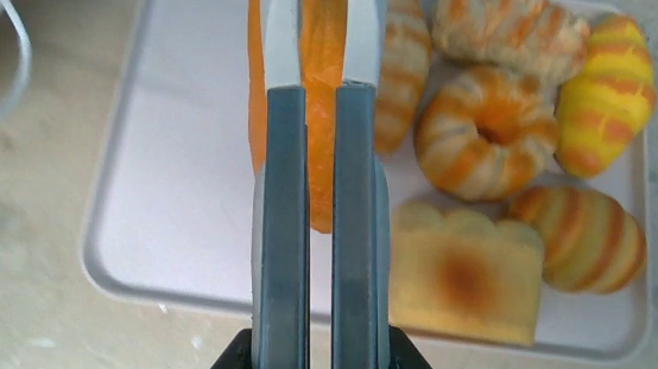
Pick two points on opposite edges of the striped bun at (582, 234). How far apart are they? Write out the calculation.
Real span: about 7.4 cm
Endpoints: (556, 187), (613, 291)
Span in the image = sqrt((613 - 556)^2 + (291 - 187)^2) = 119 px
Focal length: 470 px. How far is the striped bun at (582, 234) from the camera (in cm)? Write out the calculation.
Distance = focal length * real span / span in the image = 470 * 7.4 / 119 = 29.2 cm
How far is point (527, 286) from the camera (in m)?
0.270
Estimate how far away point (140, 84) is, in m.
0.333
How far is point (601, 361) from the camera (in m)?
0.303
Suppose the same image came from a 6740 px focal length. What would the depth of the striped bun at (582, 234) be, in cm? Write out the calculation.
Distance = focal length * real span / span in the image = 6740 * 7.4 / 119 = 419.1 cm
